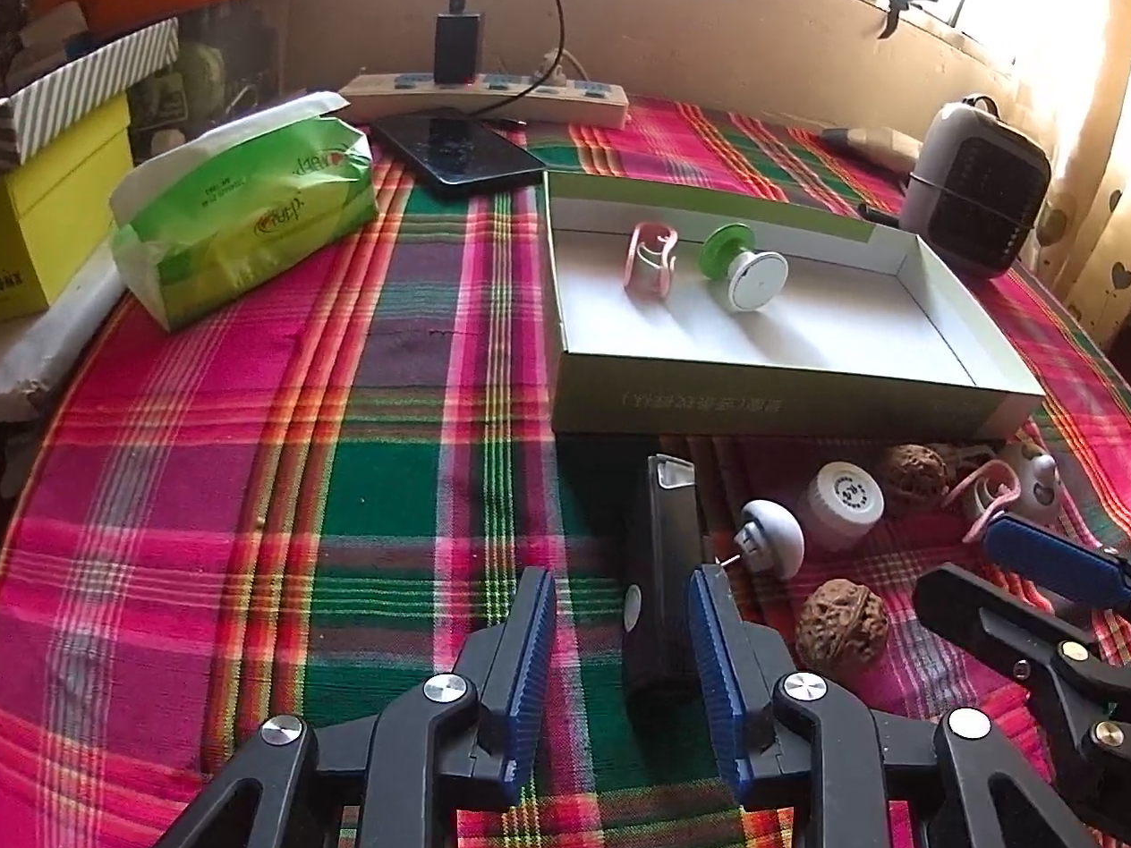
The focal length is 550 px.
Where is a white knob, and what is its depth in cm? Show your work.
Position in the image: (769, 536)
Opposite edges: (736, 531), (805, 548)
Size in the image = √((805 - 736)² + (548 - 531)²) = 71 px
True size ≈ 2.1 cm
Depth = focal length × true size / size in the image = 550 × 2.1 / 71 = 16.3 cm
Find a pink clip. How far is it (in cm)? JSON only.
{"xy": [654, 259], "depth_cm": 25.4}
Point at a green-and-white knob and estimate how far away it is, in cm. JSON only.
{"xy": [741, 272], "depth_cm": 23.7}
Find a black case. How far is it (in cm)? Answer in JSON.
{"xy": [663, 548], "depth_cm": 13.9}
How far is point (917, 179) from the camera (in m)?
0.342
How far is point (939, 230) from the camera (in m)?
0.351
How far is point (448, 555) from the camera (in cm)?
15.4
